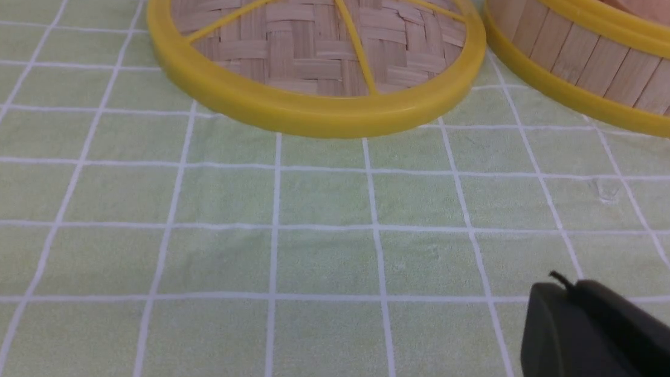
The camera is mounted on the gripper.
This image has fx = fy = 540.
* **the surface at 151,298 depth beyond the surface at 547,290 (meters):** 0.117
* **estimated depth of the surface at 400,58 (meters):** 0.322
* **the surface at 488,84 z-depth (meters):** 0.352
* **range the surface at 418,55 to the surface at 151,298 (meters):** 0.204
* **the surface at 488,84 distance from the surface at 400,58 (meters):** 0.069
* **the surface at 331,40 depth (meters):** 0.318
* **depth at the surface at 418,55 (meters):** 0.327
